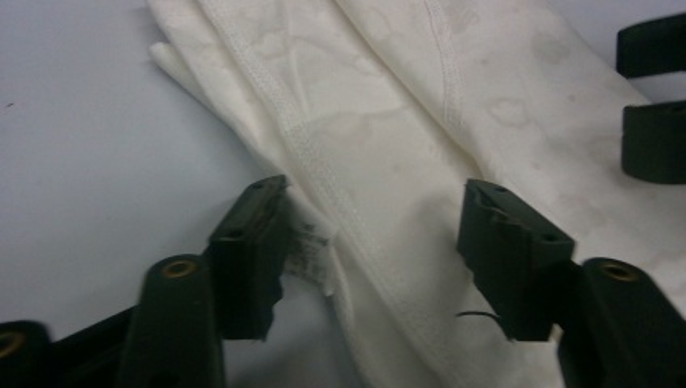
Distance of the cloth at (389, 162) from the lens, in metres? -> approx. 0.112 metres
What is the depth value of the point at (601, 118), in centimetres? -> approx. 13.0 centimetres
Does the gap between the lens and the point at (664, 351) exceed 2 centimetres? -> yes
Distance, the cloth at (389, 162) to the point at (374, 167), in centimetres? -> approx. 0.6 centimetres
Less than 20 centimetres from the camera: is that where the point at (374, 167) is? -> yes
